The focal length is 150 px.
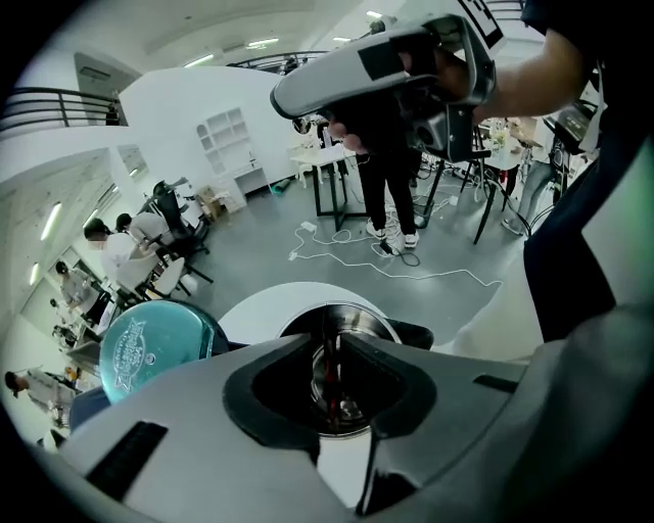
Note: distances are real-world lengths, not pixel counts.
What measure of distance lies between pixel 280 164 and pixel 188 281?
3.136m

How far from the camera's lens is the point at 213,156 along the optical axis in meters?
2.604

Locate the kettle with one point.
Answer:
(370,324)

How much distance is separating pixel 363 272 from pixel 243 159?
142.66 inches

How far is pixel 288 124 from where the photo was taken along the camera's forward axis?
9.690 feet

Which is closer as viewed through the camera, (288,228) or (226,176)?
(288,228)

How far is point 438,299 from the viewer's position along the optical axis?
100.8 centimetres

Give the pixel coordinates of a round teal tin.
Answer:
(149, 344)

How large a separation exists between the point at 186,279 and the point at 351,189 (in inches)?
114.99

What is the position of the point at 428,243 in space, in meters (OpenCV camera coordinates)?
(0.994, -0.151, 1.363)

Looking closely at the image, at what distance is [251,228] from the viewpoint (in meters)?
2.309

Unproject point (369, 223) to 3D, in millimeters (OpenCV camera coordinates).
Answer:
(468, -402, 1678)

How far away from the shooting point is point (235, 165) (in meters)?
2.916

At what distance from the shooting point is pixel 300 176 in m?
3.211

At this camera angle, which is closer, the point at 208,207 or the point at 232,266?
the point at 232,266

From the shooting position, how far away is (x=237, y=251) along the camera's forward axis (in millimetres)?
1960

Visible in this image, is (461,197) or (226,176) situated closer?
(461,197)

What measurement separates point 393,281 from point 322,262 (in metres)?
0.691

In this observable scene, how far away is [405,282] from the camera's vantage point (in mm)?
1173
